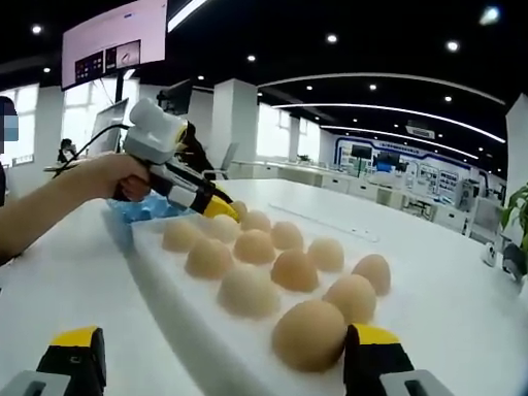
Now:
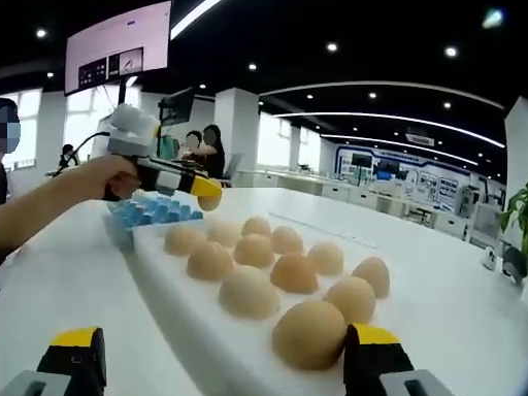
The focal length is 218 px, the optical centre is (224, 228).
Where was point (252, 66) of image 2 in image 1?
[250, 57]
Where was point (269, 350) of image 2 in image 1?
[269, 350]
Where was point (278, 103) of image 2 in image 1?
[278, 94]
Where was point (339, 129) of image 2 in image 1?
[339, 120]
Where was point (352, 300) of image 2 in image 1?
[352, 299]
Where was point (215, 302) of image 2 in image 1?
[214, 301]
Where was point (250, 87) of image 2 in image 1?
[248, 78]
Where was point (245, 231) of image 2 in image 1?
[245, 226]
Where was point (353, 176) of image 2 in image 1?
[352, 168]
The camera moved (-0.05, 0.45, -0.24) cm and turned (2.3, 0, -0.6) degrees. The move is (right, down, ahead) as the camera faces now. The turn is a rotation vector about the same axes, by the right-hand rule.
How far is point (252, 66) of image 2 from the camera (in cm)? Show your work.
Match in image 1: (250, 57)
Lens distortion: too large to triangulate
Depth by eye ≈ 310.2 cm
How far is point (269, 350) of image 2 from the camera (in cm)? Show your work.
Match in image 1: (269, 350)
Lens distortion: too large to triangulate
Depth by eye ≈ 10.1 cm
